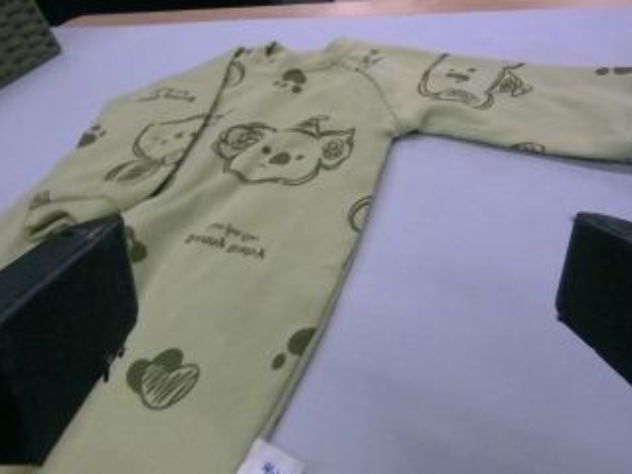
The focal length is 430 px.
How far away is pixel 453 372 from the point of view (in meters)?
0.155

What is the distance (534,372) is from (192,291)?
147 mm

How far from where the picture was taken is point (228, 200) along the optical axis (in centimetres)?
24.6

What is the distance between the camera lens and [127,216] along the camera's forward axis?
0.232 m

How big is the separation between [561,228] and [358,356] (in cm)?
10.9

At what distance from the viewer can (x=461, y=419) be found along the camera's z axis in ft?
0.469

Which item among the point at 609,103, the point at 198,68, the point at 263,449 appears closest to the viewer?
the point at 263,449

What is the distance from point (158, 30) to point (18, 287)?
536 mm

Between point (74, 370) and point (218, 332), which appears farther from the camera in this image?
point (218, 332)

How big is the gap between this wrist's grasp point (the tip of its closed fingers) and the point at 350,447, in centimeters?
7.2

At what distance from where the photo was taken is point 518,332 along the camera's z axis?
6.31 inches

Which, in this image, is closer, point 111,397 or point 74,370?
point 74,370

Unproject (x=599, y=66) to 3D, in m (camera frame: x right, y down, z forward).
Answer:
(0.184, -0.111, 0.277)

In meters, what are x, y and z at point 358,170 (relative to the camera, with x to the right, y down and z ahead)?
(0.024, -0.037, 0.241)

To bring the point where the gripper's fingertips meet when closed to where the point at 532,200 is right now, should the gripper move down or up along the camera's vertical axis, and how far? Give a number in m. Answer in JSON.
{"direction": "up", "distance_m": 0.024}

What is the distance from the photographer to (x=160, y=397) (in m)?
0.169

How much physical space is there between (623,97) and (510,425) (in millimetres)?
208

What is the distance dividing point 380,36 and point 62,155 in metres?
0.282

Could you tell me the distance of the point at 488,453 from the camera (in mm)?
134

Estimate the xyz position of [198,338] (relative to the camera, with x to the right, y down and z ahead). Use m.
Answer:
(-0.051, 0.044, 0.185)

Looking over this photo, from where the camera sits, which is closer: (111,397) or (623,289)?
(623,289)

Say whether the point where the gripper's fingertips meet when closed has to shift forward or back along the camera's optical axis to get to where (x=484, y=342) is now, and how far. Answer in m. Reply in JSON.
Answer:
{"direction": "forward", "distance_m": 0.048}

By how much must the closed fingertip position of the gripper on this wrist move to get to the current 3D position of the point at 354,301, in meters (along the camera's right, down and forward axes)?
(0.008, 0.021, 0.073)

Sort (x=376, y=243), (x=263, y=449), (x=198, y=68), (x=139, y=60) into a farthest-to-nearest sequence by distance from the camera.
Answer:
(x=139, y=60), (x=198, y=68), (x=376, y=243), (x=263, y=449)

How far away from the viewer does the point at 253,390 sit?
0.162 metres

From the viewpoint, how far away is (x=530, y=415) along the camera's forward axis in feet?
0.457

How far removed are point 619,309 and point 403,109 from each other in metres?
0.218
